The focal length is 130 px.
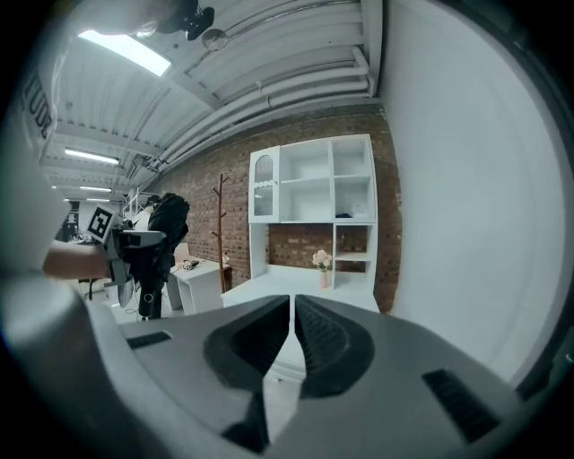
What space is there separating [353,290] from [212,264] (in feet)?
5.357

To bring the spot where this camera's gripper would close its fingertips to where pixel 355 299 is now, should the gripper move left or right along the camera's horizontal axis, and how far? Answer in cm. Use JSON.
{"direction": "right", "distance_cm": 42.8}

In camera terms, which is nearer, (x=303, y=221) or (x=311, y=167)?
(x=303, y=221)

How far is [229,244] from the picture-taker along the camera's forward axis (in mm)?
1671

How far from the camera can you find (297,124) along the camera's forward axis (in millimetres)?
1311

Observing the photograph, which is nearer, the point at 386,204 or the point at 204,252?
the point at 386,204

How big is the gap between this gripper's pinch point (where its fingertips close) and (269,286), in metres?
1.022

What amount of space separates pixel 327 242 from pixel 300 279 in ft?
1.384

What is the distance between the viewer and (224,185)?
1.684 meters

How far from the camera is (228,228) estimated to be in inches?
65.64

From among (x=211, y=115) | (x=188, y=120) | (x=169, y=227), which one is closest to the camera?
(x=169, y=227)

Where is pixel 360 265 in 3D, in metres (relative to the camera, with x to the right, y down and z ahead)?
(0.633, 0.328, 1.138)

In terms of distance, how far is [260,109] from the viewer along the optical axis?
1187mm

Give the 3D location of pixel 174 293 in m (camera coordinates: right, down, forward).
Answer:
(-1.717, 0.941, 1.527)

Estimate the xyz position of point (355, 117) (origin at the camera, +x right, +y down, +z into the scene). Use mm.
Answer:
(663, -1155, 1090)

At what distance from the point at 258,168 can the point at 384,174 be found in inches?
44.19

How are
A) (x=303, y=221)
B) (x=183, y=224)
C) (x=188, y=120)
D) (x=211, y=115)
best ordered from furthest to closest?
(x=188, y=120) > (x=211, y=115) > (x=303, y=221) > (x=183, y=224)

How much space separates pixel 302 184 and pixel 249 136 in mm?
1154

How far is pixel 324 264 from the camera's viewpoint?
906mm

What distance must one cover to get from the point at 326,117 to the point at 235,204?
1461mm

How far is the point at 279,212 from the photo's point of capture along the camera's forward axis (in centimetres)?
104.2

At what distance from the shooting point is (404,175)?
905 millimetres

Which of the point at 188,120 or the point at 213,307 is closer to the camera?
the point at 213,307

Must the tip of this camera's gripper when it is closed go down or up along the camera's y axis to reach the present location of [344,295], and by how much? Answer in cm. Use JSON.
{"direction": "down", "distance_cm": 40.2}

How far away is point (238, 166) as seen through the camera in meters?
1.597

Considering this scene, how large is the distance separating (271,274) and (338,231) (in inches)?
29.99

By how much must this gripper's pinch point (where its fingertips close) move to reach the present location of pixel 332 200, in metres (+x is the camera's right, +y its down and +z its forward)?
(0.293, -0.258, 0.810)
